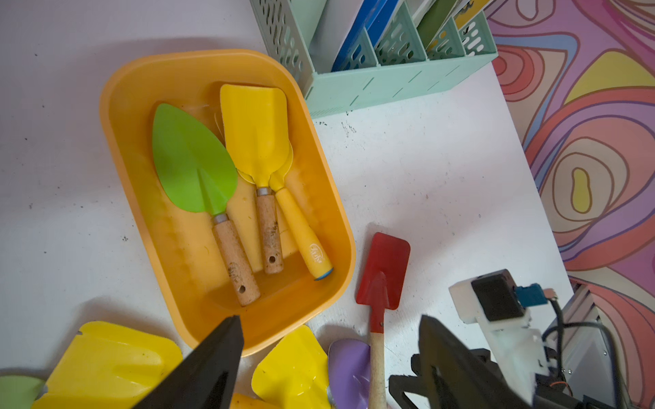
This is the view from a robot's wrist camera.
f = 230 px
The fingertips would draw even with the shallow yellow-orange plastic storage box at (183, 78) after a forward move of 176 mm.
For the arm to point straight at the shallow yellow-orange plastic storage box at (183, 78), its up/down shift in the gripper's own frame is 87 mm up.
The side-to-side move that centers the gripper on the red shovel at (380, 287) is 70 mm to the right.
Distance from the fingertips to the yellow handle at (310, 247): 149 mm.
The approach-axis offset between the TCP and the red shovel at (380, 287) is 163 mm.
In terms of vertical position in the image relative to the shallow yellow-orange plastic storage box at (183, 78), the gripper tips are further down.
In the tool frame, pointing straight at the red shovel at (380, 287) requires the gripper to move down.
